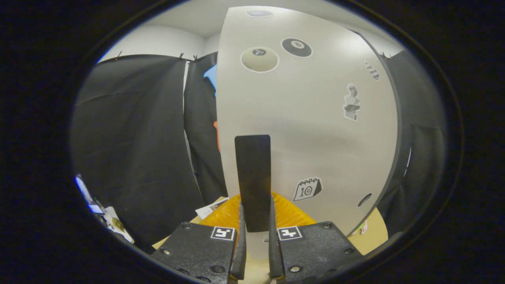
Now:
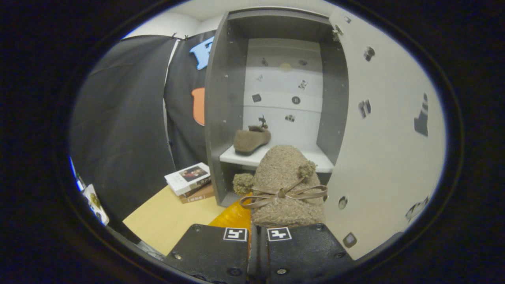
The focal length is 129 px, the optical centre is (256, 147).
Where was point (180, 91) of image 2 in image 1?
[201, 122]
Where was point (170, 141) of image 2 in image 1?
[195, 170]
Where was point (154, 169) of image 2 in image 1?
[182, 199]
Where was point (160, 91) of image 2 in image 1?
[180, 122]
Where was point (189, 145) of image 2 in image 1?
[214, 176]
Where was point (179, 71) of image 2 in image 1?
[195, 103]
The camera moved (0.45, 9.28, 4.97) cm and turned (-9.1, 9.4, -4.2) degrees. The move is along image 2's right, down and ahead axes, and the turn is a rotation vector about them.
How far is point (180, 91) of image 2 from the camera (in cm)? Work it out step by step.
In image 1: (201, 122)
Lens distortion: too large to triangulate
Depth by eye ≈ 77.8 cm
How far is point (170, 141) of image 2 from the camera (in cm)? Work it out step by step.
In image 1: (195, 170)
Lens distortion: too large to triangulate
Depth by eye ≈ 90.5 cm
